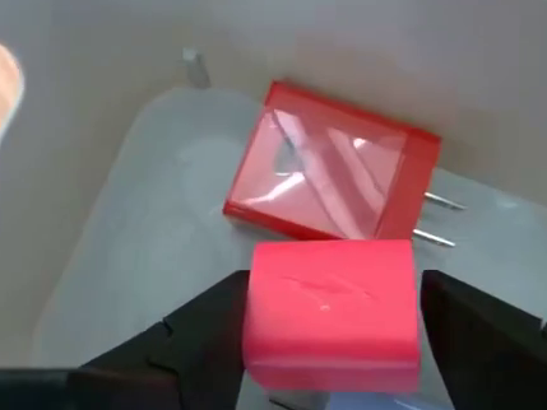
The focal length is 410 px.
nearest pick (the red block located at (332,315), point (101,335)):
The red block located at (332,315).
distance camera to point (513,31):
9.0 centimeters.
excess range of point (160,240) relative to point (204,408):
8.2 centimeters.
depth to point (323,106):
13.5 centimeters.
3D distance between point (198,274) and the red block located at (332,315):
7.2 centimeters.
